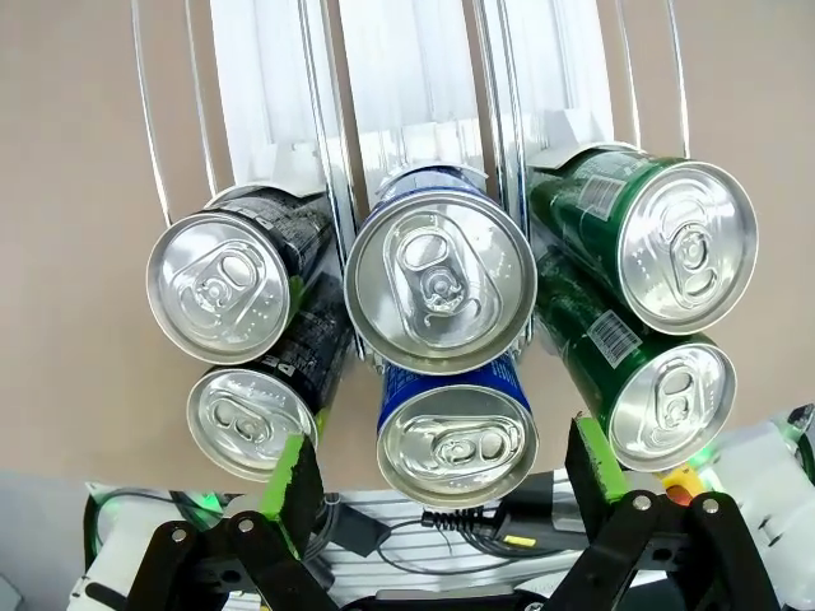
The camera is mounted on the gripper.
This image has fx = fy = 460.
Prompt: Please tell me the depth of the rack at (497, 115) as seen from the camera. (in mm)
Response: 227 millimetres.

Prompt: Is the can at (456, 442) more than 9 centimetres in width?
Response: No.

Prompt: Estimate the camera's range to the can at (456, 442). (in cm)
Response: 14.2 centimetres.

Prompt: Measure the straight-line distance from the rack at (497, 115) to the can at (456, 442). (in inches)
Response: 6.9 inches.

